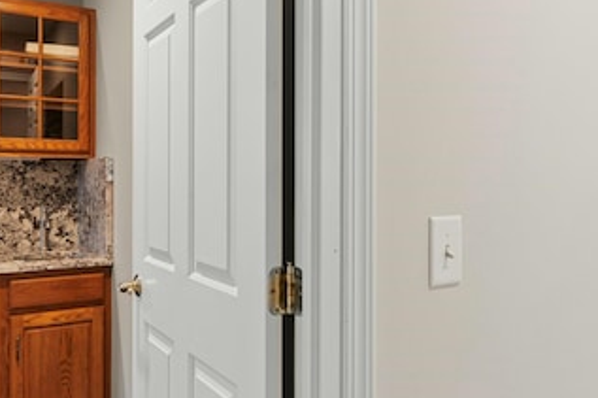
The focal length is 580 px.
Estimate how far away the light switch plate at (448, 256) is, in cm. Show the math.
Edges: (445, 215), (445, 287)
True size ≈ 14.0 cm
Apparent size = 287 − 215 = 72 px
Depth = focal length × true size / apparent size = 580 × 14.0 / 72 = 112.8 cm
